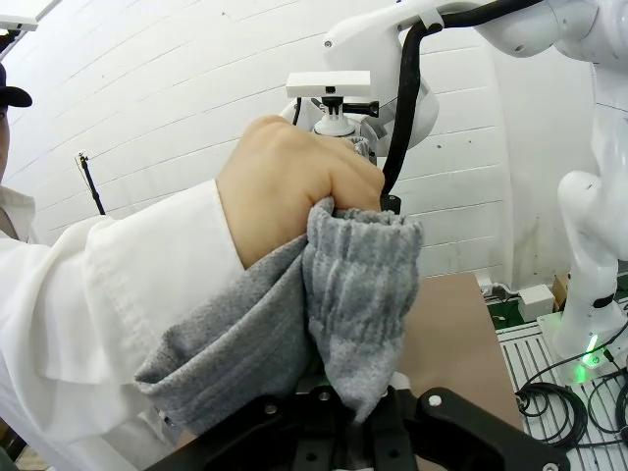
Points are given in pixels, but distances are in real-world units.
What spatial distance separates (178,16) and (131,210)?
3.981 ft

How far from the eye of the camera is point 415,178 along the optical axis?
5.519 feet

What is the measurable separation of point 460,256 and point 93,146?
7.520ft

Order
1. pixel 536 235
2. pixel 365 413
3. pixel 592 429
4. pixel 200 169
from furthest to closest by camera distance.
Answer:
1. pixel 200 169
2. pixel 536 235
3. pixel 592 429
4. pixel 365 413

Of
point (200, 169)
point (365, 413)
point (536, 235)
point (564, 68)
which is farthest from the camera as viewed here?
point (200, 169)

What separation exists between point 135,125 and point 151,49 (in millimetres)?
450

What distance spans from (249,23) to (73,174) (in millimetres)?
1555

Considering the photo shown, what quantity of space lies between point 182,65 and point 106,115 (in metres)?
0.606

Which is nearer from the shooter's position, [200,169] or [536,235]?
[536,235]

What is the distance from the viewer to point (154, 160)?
6.185 ft

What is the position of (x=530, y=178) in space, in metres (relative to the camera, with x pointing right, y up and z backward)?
(1.076, 0.303, -1.511)

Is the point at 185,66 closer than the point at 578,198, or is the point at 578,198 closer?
the point at 578,198

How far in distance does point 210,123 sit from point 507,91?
1489 millimetres

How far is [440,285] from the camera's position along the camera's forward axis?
0.808 m

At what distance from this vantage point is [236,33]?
4.984 feet

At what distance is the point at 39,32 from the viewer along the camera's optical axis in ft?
5.120

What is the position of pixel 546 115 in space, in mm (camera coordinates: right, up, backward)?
(1114, 593, -1365)

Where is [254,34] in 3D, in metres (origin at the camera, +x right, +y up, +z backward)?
(-0.283, 0.993, -1.512)

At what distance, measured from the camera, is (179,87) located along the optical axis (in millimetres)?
1678

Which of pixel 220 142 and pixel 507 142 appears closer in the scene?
pixel 507 142

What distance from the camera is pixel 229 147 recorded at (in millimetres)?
1784

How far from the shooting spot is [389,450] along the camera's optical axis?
0.272ft

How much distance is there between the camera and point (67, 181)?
6.720 ft
